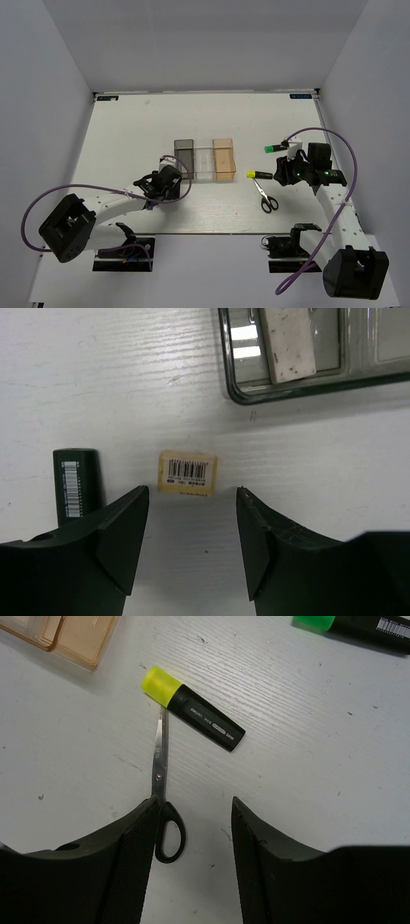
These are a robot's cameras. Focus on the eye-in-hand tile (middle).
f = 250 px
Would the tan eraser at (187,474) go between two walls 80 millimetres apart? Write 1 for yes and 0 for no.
1

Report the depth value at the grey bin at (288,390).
13.9 centimetres

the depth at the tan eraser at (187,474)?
14.0 centimetres

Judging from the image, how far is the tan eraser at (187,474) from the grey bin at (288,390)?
7.3 centimetres

